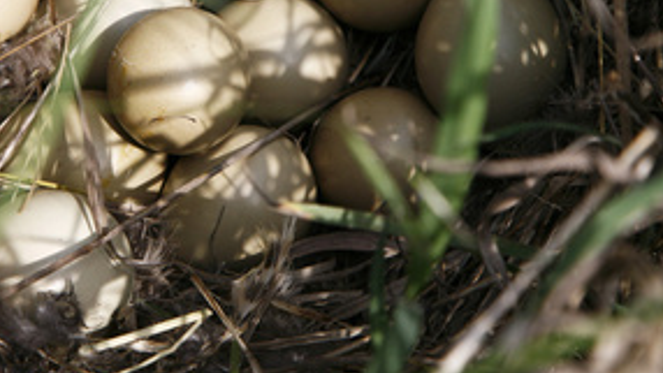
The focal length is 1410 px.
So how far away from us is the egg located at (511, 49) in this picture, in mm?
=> Approx. 361 mm.
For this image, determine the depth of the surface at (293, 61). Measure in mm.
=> Approx. 377 mm.
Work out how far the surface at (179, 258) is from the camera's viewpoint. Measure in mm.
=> Approx. 367 mm.
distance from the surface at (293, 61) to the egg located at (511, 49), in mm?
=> Approx. 57 mm.
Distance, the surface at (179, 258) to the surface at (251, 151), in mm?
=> Approx. 34 mm.
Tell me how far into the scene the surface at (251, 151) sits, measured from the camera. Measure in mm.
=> Approx. 364 mm.
